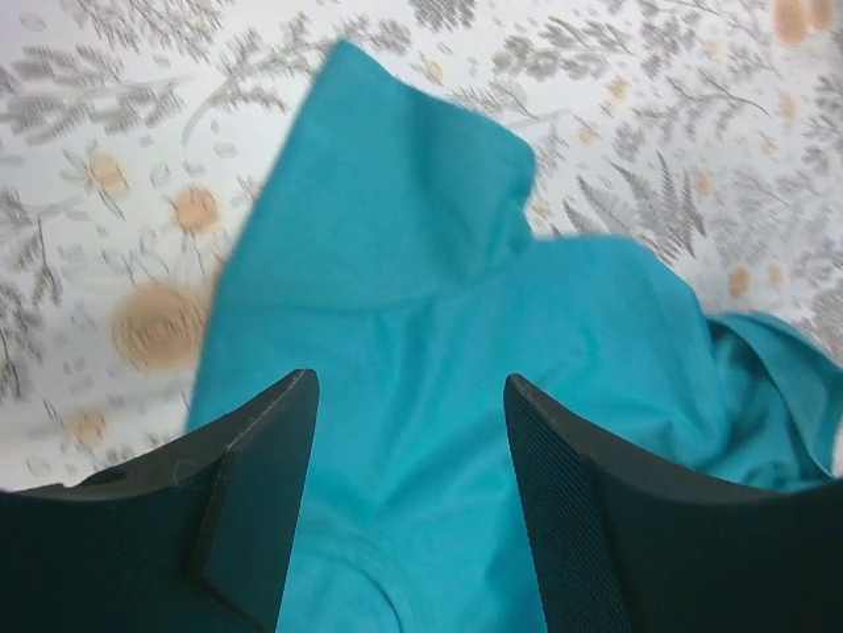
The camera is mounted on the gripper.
Which side would I find the teal cloth near [387, 269] on relative to my fingers, left or right? Tell me briefly. Answer: That's left.
Determine if the end effector, advanced 0.16 m along its pointing direction, would still be short of the teal cloth near [387, 269]. Answer: No.
